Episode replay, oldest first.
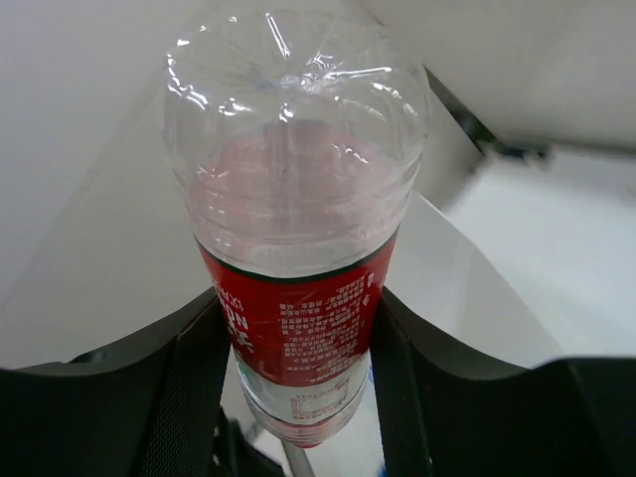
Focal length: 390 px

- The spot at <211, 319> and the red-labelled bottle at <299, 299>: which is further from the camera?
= spot at <211, 319>
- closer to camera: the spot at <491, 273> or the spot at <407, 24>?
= spot at <491, 273>
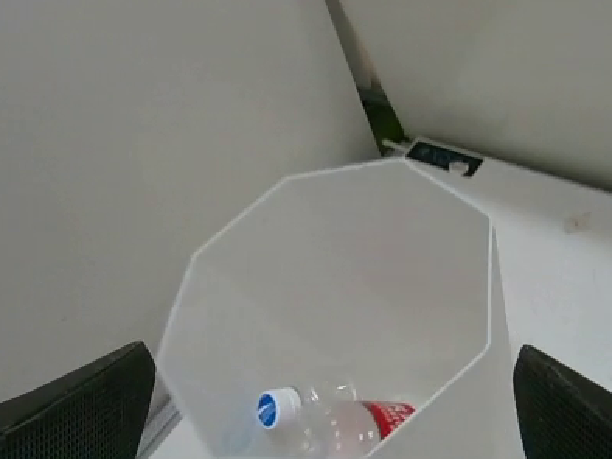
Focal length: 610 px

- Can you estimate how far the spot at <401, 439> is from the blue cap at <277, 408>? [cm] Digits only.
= 16.3
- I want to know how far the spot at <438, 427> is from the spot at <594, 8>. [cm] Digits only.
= 38.6
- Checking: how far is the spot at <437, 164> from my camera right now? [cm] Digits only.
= 80.3
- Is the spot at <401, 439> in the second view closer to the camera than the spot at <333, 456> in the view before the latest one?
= yes
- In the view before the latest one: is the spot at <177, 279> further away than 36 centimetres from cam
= yes
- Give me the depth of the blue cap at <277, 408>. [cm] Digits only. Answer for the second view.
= 44.0
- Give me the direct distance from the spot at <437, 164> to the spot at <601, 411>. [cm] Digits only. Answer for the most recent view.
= 72.9
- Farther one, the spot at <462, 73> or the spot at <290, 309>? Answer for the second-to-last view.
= spot at <462, 73>
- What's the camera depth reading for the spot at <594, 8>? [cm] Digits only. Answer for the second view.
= 50.3
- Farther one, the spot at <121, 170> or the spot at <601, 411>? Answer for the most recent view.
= spot at <121, 170>
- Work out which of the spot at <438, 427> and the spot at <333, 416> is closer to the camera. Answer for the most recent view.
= spot at <438, 427>
